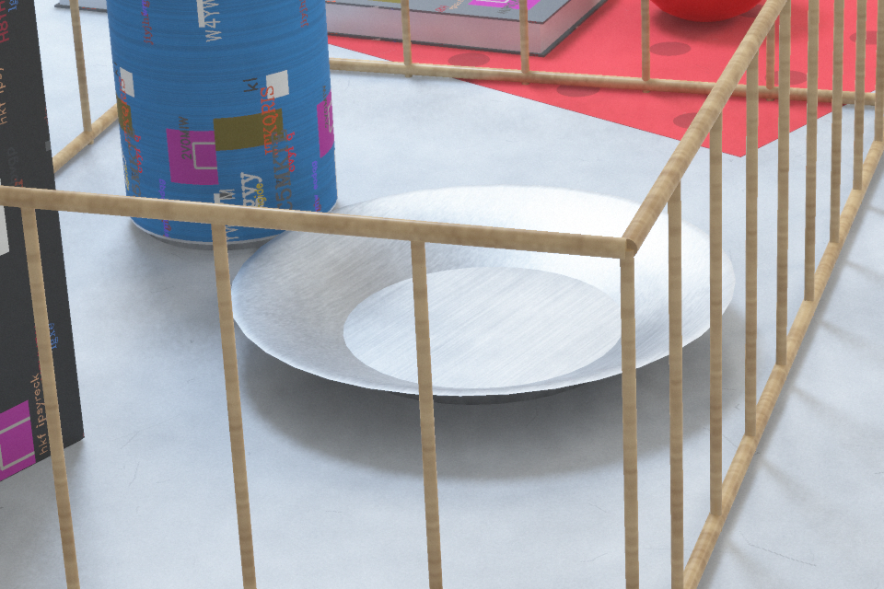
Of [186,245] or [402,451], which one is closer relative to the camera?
[402,451]

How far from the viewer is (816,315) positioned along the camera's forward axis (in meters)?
0.82

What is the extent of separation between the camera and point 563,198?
2.871 feet

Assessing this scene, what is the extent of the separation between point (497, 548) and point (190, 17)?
9.44 inches

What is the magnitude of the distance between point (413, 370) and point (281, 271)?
0.223 ft

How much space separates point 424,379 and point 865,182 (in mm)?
346

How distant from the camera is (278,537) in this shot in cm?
71.4

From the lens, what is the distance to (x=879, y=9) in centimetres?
92.1

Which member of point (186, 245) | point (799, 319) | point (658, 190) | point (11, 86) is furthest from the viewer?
point (186, 245)

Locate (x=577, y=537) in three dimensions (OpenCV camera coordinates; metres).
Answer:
(0.037, 0.066, 0.706)

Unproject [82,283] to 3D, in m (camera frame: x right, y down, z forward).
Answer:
(-0.120, -0.004, 0.873)

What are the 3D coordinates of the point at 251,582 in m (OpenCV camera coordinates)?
(-0.047, 0.071, 0.643)

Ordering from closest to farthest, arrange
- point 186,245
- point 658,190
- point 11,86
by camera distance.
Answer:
1. point 658,190
2. point 11,86
3. point 186,245

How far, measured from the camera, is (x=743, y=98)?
1003mm

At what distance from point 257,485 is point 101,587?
0.213ft

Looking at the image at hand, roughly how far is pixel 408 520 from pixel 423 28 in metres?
0.39

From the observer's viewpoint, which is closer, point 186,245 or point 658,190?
point 658,190

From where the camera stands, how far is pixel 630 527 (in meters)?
0.60

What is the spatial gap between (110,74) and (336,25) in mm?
98

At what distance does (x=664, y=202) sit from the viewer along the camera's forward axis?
0.60 meters

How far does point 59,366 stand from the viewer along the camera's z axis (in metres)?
0.76

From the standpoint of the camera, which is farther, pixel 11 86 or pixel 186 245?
pixel 186 245

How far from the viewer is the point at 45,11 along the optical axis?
1138 mm
